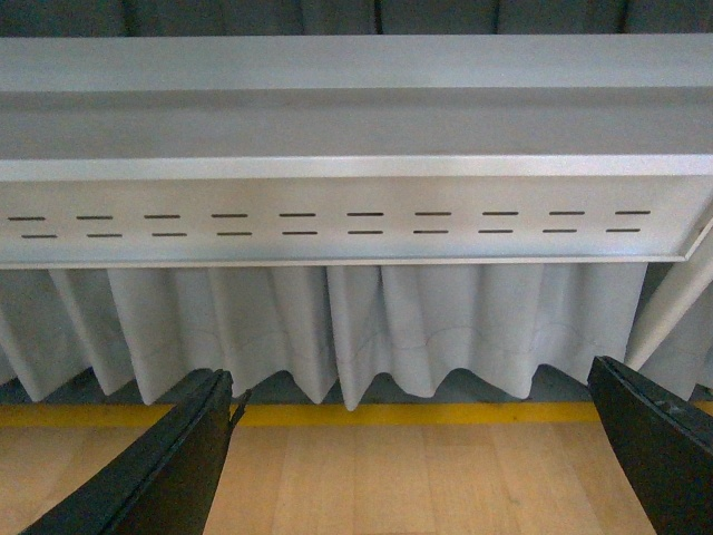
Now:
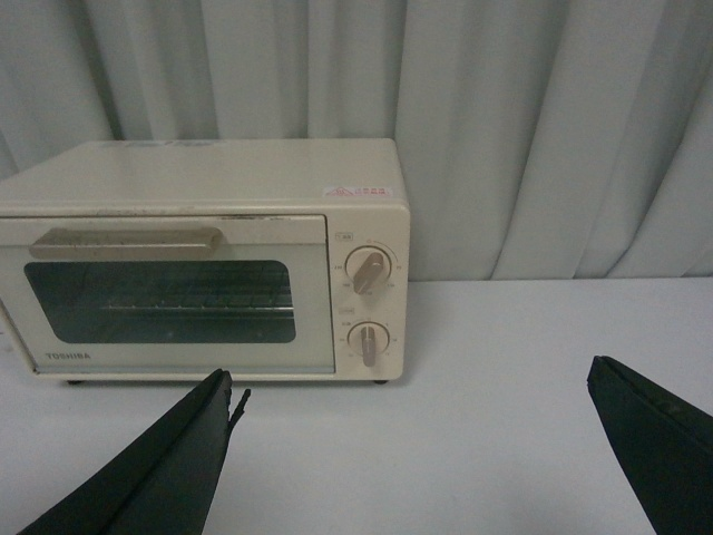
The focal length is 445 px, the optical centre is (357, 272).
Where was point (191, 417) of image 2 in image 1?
on the gripper
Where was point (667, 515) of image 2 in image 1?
on the gripper
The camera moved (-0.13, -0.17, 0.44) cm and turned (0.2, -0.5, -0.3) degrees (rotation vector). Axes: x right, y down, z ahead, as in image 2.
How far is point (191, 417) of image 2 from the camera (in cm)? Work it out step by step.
Match in image 1: it moves with the camera, so can't triangulate
Estimated depth ≈ 8.0 cm
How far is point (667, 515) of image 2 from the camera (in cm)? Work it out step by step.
Match in image 1: it moves with the camera, so can't triangulate
Estimated depth ≈ 8.0 cm
